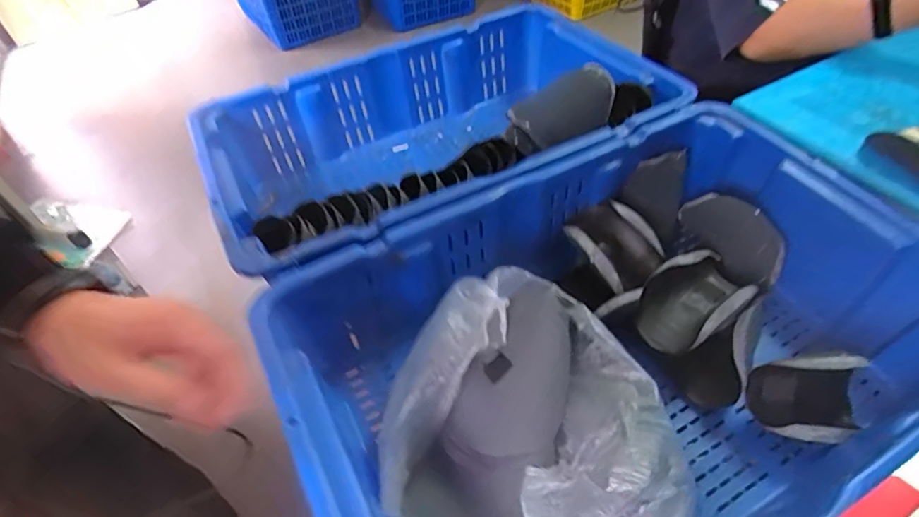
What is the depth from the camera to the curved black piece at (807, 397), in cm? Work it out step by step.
Edge pixels: (747, 406), (868, 362)
True size parallel to the image plane ≈ 13.6 cm
Size in pixels = √((868 - 747)² + (406 - 362)²) = 129 px
Focal length ≈ 510 px
Distance = focal length · true size / size in pixels = 510 · 13.6 / 129 = 53.8 cm
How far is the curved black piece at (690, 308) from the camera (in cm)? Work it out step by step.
Edge pixels: (640, 336), (719, 257)
True size parallel to the image plane ≈ 13.3 cm
Size in pixels = √((719 - 640)² + (336 - 257)²) = 112 px
Distance = focal length · true size / size in pixels = 510 · 13.3 / 112 = 60.6 cm
